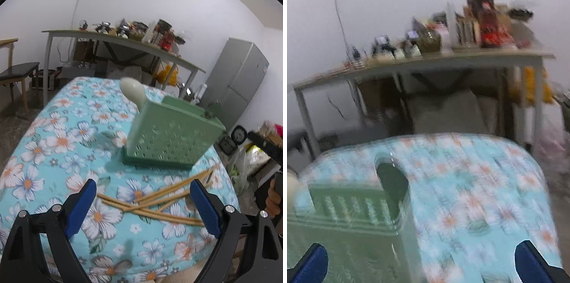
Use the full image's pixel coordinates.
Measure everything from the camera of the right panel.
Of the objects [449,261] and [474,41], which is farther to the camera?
[474,41]

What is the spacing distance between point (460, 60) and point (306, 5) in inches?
69.37

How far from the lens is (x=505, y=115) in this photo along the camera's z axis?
157.5 cm

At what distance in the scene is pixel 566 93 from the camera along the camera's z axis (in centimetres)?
163.6

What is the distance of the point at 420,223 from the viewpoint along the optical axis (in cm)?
35.1

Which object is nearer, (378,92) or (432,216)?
(432,216)

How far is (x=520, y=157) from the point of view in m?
0.505

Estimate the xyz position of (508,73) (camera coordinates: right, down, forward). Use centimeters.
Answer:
(64.0, -57.7, 177.7)

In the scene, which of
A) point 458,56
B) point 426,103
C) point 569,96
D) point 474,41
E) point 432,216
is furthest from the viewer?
point 569,96

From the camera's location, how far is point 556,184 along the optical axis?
1.172 meters

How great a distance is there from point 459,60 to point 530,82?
104.9 cm

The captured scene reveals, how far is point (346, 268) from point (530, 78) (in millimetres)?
1759

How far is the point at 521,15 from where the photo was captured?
1.500 m

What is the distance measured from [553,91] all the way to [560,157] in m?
0.670

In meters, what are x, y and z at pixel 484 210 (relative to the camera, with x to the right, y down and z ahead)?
(0.089, 0.107, 0.352)

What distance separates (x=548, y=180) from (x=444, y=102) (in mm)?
767

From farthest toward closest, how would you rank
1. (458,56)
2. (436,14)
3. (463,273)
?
1. (436,14)
2. (458,56)
3. (463,273)

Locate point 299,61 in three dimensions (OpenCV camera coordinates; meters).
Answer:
(-1.038, -0.702, 1.634)

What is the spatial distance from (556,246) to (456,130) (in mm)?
1148

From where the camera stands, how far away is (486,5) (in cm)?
111.4

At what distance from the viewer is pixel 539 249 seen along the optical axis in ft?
0.871

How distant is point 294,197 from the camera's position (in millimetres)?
261

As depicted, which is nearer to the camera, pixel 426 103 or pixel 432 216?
pixel 432 216
